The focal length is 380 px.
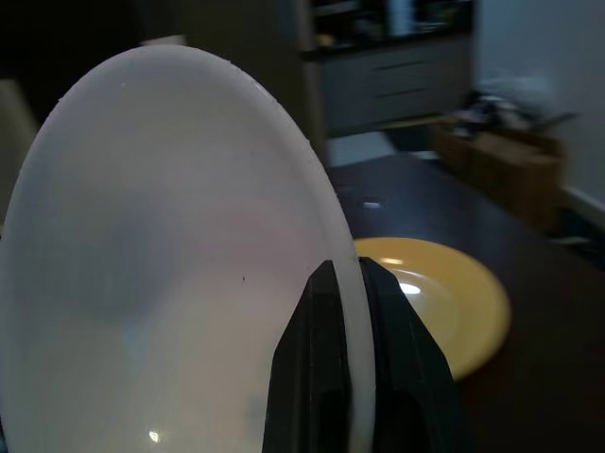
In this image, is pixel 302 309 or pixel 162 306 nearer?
pixel 302 309

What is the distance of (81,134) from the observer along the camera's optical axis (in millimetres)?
119

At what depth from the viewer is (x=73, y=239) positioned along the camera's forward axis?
0.462 feet

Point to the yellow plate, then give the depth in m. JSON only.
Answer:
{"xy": [445, 301], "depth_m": 0.344}

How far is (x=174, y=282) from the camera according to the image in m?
0.145

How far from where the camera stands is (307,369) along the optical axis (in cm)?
6.5

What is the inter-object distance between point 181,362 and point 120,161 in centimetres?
7.5

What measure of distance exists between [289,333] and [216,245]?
69 mm

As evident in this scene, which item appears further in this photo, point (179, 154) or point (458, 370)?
point (458, 370)

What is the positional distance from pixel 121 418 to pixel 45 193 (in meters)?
0.086

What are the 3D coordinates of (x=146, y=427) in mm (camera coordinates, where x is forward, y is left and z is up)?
(139, 58, -75)

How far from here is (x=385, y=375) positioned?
6.6 centimetres

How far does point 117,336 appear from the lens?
14.8 centimetres

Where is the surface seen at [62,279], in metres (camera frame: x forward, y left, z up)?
(0.144, 0.091, -0.022)

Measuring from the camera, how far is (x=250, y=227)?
0.409ft

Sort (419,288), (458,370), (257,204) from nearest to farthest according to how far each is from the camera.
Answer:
1. (257,204)
2. (458,370)
3. (419,288)

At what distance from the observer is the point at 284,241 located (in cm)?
11.5

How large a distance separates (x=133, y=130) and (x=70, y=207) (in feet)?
0.133
